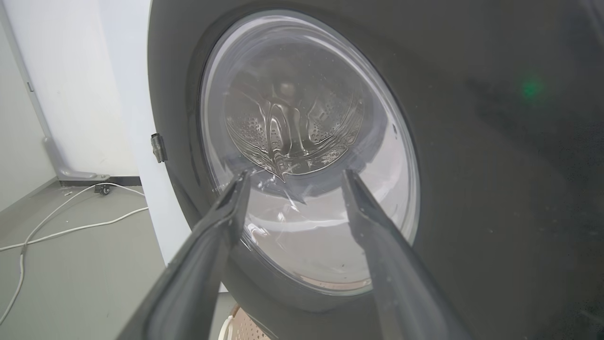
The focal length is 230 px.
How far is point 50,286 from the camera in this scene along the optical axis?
2.009ft

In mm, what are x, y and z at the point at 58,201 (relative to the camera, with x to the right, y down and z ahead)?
(-1036, 166, 951)

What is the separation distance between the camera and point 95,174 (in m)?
1.027

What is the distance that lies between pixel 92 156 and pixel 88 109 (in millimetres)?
219

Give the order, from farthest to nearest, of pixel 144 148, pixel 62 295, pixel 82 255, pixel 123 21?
pixel 82 255
pixel 62 295
pixel 144 148
pixel 123 21

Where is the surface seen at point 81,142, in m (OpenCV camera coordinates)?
(-0.940, -0.088, 0.968)

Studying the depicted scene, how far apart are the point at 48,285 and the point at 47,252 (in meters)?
0.164

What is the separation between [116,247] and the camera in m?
0.758

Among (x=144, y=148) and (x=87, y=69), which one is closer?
(x=144, y=148)

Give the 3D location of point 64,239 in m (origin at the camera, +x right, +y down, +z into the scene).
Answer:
(-0.827, 0.267, 0.776)

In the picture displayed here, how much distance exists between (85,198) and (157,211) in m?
0.832

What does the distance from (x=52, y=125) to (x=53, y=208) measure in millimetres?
343

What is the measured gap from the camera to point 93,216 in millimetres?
888

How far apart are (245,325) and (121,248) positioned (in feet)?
1.871

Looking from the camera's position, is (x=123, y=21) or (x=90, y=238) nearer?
(x=123, y=21)

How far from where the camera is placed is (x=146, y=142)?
40.1 centimetres

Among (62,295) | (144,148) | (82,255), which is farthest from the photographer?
(82,255)

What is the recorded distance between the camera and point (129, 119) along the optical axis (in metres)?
0.385

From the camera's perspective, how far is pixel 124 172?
3.458 ft

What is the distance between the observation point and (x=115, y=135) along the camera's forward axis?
0.973 meters

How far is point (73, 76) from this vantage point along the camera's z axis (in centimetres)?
84.9

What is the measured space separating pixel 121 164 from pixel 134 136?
823 mm
